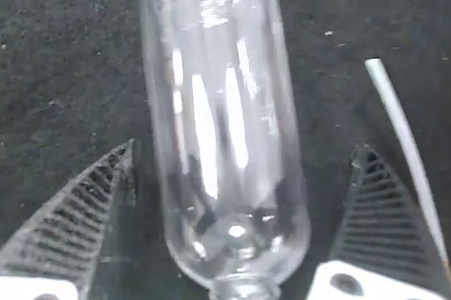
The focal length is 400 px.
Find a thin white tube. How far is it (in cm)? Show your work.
Pixel: (398, 125)
Opposite edges: (373, 58), (446, 248)
Apparent size = √((446 − 373)² + (248 − 58)²) = 204 px
True size ≈ 6.8 cm
Distance from the camera = focal length × true size / apparent size = 400 × 6.8 / 204 = 13.3 cm
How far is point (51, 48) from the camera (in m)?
0.146
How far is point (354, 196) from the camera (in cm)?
11.3
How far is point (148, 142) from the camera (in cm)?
14.1
